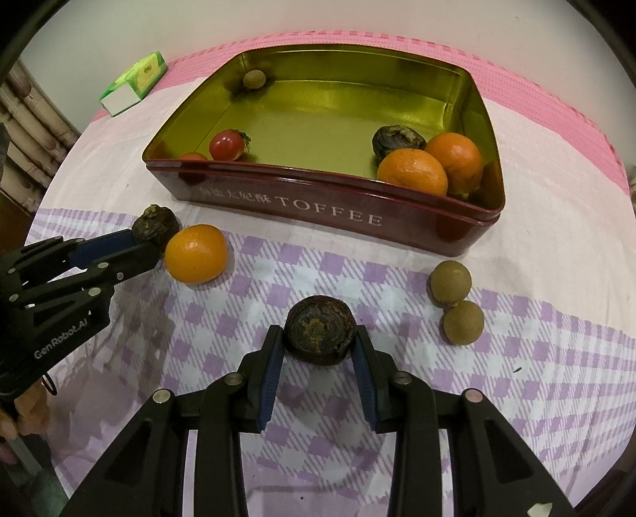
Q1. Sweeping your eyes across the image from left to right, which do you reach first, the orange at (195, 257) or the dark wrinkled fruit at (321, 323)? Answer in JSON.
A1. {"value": "the orange"}

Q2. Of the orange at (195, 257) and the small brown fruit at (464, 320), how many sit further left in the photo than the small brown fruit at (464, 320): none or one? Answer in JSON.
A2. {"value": "one"}

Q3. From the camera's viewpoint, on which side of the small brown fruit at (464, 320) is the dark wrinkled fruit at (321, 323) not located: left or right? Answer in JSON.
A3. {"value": "right"}

